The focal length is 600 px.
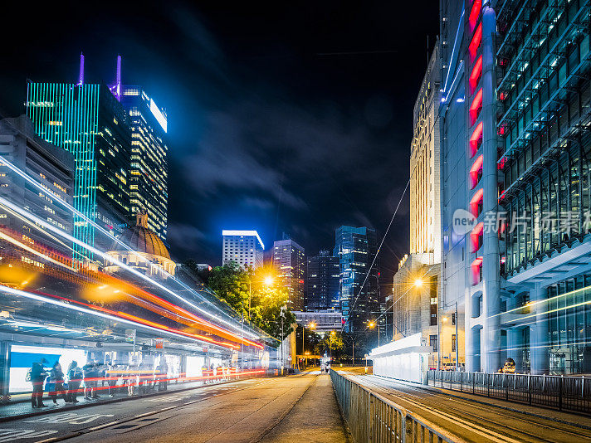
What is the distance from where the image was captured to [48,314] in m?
24.4

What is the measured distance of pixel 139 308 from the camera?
43457 mm

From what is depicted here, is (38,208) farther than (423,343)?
Yes

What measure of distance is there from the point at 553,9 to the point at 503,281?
22014mm

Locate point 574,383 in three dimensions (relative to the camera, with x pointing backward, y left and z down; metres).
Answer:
(-20.19, -9.43, 5.48)

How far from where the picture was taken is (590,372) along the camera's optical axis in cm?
3586

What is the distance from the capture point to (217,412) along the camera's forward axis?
19791mm

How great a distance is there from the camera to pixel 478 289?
55.3 m

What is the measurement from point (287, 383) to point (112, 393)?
70.5ft

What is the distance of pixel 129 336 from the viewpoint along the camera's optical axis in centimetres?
2942

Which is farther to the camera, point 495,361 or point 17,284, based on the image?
point 495,361

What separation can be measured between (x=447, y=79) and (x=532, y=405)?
57.9 m

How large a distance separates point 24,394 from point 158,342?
9.08 meters

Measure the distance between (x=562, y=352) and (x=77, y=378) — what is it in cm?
3152

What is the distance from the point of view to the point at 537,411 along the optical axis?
21.2 m

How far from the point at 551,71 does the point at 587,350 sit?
18693 mm

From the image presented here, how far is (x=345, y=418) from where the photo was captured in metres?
16.9

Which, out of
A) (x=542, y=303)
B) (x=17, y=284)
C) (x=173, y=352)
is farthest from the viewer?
(x=542, y=303)

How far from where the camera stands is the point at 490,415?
19.5 metres

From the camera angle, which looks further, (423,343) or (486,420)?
(423,343)

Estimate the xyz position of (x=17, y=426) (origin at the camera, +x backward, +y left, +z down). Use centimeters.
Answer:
(-1552, 712, 526)

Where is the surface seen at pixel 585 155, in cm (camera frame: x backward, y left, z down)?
(-3639, -1766, -402)

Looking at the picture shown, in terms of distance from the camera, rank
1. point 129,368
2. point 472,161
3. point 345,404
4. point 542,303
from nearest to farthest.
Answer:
point 345,404 → point 129,368 → point 542,303 → point 472,161
